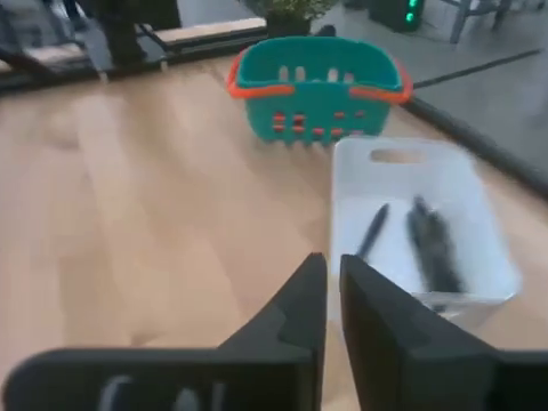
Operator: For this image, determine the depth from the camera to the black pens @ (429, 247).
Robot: roughly 14.9 inches
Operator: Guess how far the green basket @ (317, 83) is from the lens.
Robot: roughly 17.5 inches
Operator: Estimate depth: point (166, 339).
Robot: roughly 12.9 inches
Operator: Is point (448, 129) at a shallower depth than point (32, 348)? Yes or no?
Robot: no
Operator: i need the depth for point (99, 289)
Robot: roughly 14.4 inches
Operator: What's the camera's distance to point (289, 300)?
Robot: roughly 2.8 inches
